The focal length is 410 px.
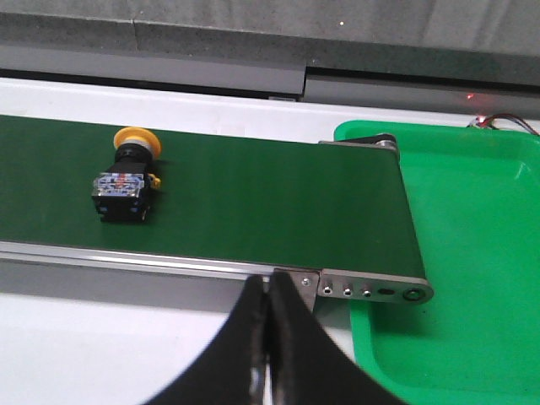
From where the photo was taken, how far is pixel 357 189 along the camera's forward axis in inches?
14.15

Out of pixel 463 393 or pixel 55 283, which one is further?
pixel 55 283

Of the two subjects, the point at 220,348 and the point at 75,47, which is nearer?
the point at 220,348

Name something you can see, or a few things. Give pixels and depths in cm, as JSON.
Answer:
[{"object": "green tray", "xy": [472, 254], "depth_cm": 40.1}]

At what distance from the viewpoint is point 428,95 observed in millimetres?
576

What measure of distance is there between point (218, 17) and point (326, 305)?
393 millimetres

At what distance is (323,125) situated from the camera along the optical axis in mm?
546

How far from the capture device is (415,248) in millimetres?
315

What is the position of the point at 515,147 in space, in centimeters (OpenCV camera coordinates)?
(29.5, -5.4, 49.9)

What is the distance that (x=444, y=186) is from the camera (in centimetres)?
47.3

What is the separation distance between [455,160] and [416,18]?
0.723 ft

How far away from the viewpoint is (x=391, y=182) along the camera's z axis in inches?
14.47

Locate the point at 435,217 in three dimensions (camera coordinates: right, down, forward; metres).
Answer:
(0.176, 0.026, 0.435)

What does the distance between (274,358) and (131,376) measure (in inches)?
10.11

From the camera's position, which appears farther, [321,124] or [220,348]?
[321,124]

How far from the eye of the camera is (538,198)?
46.7 cm

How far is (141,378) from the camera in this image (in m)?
0.304

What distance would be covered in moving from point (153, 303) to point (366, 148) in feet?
0.787
